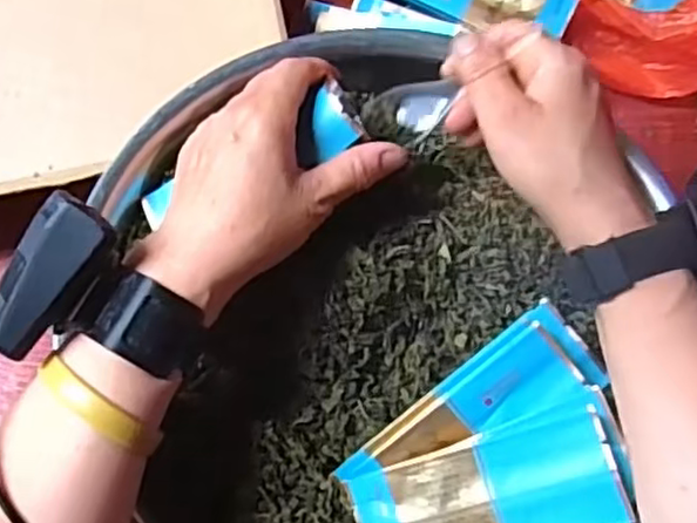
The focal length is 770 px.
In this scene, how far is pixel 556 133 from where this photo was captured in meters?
0.358

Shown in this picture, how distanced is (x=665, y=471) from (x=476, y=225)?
0.150 metres

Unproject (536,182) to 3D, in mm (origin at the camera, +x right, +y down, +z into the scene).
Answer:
(89, -38, 364)

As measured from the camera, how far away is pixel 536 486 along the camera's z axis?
15.20 inches

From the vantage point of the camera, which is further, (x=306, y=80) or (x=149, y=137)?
(x=149, y=137)

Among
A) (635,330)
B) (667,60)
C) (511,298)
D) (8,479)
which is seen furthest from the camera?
(667,60)

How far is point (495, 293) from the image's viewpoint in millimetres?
421

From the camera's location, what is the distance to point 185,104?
1.432 ft

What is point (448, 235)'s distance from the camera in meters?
0.424

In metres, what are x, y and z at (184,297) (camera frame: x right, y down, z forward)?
(-0.074, 0.015, 0.346)

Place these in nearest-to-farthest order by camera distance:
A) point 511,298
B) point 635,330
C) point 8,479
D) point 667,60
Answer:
1. point 8,479
2. point 635,330
3. point 511,298
4. point 667,60

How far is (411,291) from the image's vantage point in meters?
0.419

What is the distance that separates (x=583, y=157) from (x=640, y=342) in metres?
0.088

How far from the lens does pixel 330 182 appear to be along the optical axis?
38.0cm

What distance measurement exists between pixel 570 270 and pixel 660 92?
0.254 metres

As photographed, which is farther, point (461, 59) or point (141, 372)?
point (461, 59)

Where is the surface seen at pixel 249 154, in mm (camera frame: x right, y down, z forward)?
(-47, -51, 360)

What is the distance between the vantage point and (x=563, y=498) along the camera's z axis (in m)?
0.383

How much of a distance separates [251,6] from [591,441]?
0.399m

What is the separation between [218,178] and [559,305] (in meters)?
0.194

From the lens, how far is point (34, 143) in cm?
52.8

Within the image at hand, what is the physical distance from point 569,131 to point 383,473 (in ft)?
0.634

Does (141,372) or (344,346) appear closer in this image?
(141,372)
